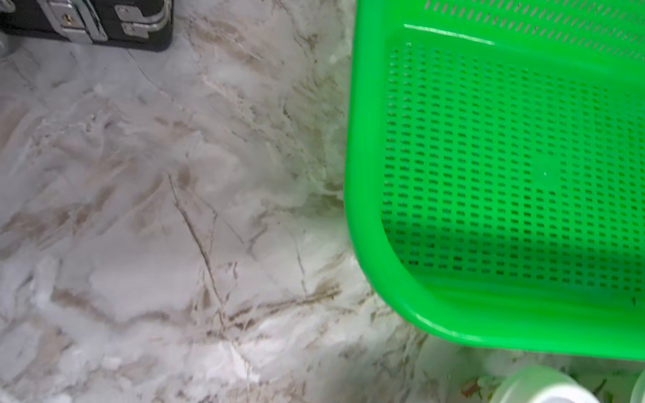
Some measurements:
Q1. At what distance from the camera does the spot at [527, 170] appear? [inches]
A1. 12

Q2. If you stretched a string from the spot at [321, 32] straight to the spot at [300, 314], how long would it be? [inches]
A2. 8

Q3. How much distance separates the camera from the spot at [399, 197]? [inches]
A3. 11

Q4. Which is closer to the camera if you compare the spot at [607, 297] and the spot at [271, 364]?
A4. spot at [271, 364]

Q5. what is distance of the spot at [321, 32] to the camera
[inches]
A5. 12

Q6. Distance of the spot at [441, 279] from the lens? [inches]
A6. 10

